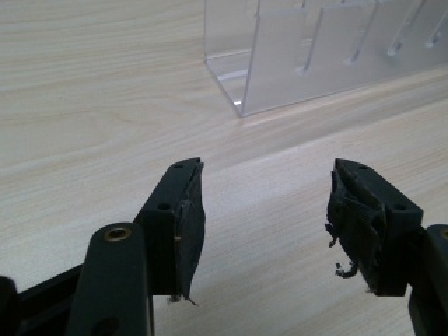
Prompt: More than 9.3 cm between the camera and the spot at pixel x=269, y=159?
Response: Yes.

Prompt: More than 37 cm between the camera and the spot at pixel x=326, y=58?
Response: No.

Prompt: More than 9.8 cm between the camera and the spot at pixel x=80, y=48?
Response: Yes.

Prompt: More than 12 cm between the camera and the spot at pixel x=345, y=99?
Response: Yes.

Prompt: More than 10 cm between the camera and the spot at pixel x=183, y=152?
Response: Yes.

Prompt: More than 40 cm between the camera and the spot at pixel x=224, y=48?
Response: No.

